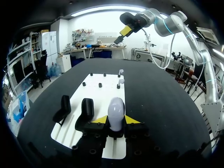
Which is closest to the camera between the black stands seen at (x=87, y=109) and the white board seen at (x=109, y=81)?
The black stands.
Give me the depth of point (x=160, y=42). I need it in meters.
About 2.25 meters.
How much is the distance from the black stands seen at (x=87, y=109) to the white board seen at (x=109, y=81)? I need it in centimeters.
About 16 centimeters.
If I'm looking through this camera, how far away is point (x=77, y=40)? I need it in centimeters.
About 247 centimeters.
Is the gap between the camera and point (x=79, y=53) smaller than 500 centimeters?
Yes.
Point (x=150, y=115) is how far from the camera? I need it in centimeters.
About 17 centimeters.
